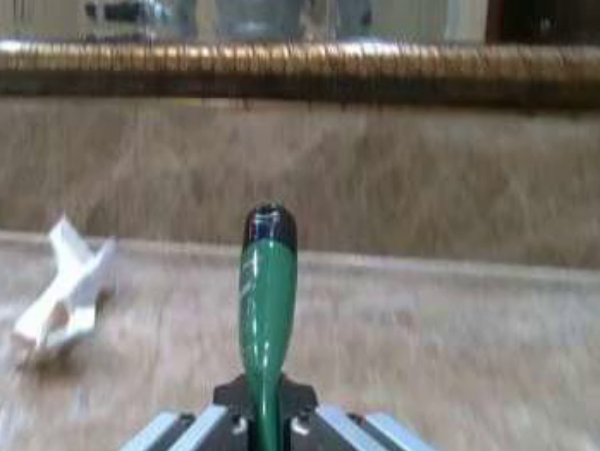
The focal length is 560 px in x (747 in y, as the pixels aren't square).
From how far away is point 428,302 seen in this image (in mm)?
524

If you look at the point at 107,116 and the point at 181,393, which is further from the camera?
the point at 107,116

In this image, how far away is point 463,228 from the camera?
564 mm

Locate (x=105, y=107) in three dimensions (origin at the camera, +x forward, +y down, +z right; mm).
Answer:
(553, -91, -200)

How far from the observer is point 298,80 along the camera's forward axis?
0.533 metres

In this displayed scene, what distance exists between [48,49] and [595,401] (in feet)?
1.732

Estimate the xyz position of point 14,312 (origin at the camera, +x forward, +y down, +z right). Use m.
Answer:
(0.457, 0.056, -0.247)

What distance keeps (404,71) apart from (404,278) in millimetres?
148

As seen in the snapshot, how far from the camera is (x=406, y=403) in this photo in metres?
0.385

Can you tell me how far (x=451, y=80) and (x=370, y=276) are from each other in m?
0.155

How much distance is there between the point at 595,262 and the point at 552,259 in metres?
0.042

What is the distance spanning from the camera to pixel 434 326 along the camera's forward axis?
487 mm

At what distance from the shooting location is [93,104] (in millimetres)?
555

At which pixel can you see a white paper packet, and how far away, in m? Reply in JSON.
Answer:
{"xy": [69, 295], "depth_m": 0.430}

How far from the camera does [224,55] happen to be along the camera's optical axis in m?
0.531

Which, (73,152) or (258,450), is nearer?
(258,450)

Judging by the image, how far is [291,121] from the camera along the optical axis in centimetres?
54.8

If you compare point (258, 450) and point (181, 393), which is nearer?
point (258, 450)
